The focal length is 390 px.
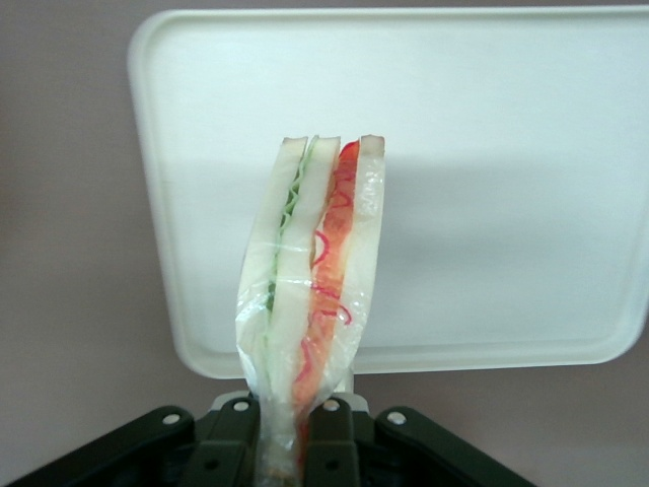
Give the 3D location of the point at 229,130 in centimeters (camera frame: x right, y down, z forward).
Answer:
(-6.7, -8.1, 26.8)

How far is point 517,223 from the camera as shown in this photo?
0.298 metres

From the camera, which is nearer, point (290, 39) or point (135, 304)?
point (290, 39)

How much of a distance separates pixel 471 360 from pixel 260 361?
27.3cm

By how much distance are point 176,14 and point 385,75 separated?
0.451 ft

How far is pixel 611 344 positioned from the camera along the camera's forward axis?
1.111 ft

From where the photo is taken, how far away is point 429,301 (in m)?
0.318

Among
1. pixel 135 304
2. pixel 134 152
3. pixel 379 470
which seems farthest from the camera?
pixel 135 304

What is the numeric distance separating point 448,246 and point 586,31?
6.50 inches

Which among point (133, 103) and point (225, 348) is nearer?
point (133, 103)

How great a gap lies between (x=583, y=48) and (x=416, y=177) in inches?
5.31

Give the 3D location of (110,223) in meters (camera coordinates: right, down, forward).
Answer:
(-0.161, -0.019, 0.290)

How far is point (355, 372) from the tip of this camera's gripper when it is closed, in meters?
0.186

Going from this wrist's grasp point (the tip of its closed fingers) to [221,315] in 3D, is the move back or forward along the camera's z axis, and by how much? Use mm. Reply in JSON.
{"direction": "forward", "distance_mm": 151}

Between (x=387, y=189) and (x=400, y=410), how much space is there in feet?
0.649

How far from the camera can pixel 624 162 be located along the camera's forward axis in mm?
285

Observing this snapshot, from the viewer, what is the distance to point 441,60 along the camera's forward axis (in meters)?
0.258

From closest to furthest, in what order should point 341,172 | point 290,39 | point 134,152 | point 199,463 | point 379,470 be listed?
1. point 199,463
2. point 379,470
3. point 341,172
4. point 290,39
5. point 134,152

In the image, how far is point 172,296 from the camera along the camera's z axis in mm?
310

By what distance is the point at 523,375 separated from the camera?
0.347m

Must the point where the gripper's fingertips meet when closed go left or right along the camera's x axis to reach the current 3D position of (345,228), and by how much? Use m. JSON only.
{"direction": "right", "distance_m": 0.018}

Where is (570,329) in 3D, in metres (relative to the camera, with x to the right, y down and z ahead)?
(0.206, 0.068, 0.332)

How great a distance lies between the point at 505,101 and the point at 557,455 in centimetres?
33.8

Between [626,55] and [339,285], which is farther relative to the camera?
[626,55]

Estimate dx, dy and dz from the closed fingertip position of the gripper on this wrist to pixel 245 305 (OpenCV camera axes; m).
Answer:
(-0.013, -0.035, -0.042)

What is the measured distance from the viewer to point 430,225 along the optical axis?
0.972 ft

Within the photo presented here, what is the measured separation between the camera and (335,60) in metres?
0.255
